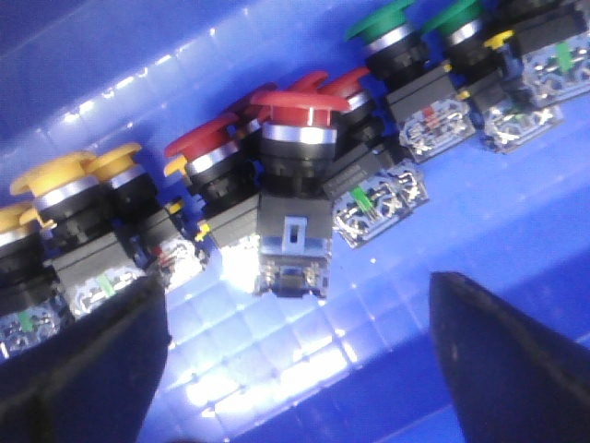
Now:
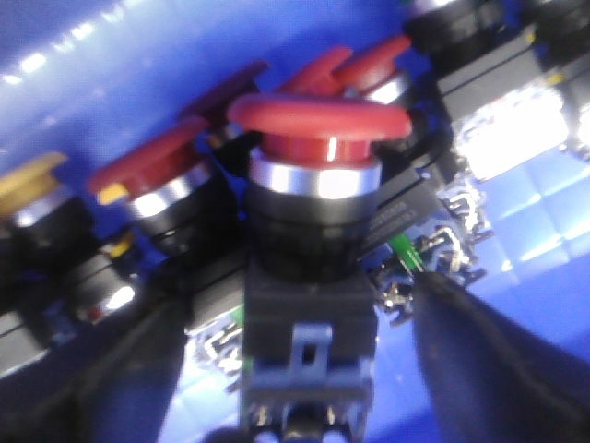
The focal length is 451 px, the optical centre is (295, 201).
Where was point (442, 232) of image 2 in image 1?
[383, 186]
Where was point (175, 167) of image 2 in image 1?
[217, 142]
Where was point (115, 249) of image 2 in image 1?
[172, 208]
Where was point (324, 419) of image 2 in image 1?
[302, 279]
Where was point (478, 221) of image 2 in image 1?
[420, 192]
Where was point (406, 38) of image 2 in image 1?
[366, 68]
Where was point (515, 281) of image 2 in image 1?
[456, 244]
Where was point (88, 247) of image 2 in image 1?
[154, 206]
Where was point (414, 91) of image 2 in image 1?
[372, 103]
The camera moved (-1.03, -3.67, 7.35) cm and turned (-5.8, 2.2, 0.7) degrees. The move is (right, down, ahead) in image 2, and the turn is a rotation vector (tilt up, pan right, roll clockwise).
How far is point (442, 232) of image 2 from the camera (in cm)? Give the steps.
Same point in image 1: (383, 186)
Lens distortion: small
With the camera's turn undone = (383, 186) rotated by (5.8, -2.2, -0.7) degrees = (365, 139)
Shift in y = 139 - 232 = -93 px
Pixels from centre = 139 - 201 = -62 px
Depth = (focal length * move down - pixels from centre * move ahead) / shift = (451 * (-3.67) - (-62) * 7.35) / (-93) = (-1655.17 - (-455.7)) / (-93) = -1199.47 / (-93) = 12.9 cm
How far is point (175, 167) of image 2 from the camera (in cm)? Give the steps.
Same point in image 1: (217, 142)
Lens distortion: small
With the camera's turn undone = (217, 142) rotated by (5.8, -2.2, -0.7) degrees = (196, 95)
Shift in y = 95 - 167 = -72 px
Pixels from centre = 95 - 201 = -106 px
Depth = (focal length * move down - pixels from centre * move ahead) / shift = (451 * (-3.67) - (-106) * 7.35) / (-72) = (-1655.17 - (-779.1)) / (-72) = -876.07 / (-72) = 12.2 cm
